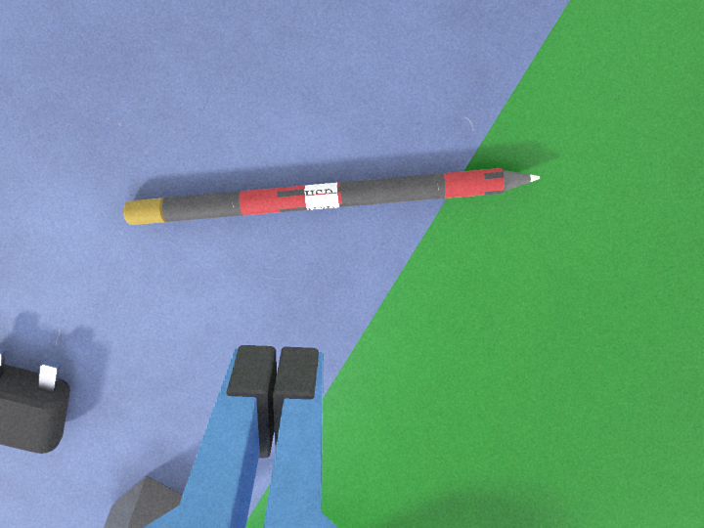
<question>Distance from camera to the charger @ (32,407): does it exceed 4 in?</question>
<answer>yes</answer>
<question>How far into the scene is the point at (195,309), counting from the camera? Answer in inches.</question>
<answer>about 10.1 in</answer>
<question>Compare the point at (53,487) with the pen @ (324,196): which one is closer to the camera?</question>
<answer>the pen @ (324,196)</answer>
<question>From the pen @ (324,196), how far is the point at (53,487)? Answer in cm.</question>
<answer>about 22.1 cm</answer>
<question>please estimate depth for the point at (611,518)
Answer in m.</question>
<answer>about 0.325 m</answer>
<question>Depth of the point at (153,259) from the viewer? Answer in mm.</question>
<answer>about 242 mm</answer>
